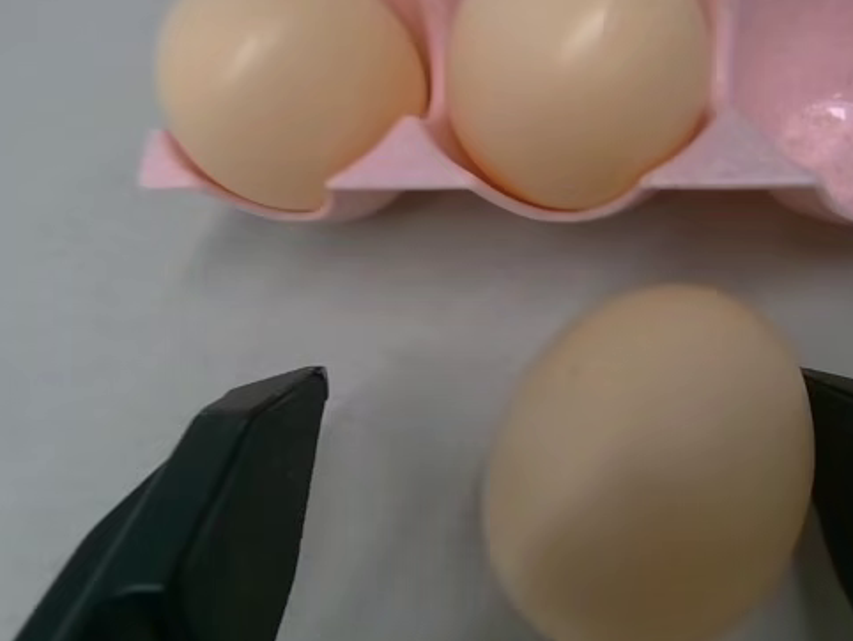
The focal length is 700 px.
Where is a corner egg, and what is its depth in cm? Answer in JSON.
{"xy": [579, 54], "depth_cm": 8.2}
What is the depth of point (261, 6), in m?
0.095
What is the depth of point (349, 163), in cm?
10.0
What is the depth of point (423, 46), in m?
0.111
